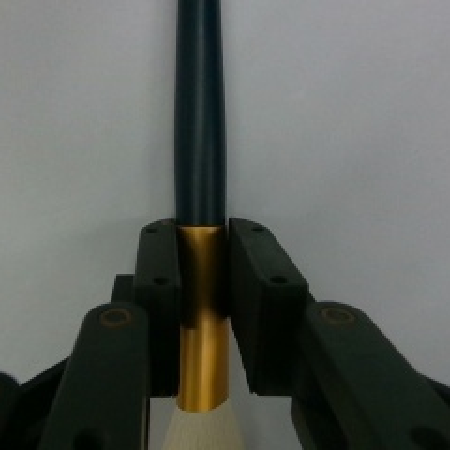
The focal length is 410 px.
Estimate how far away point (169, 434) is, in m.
0.101
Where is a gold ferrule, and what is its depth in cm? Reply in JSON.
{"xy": [203, 239], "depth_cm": 8.8}
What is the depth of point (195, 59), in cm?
8.6
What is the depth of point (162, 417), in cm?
10.5
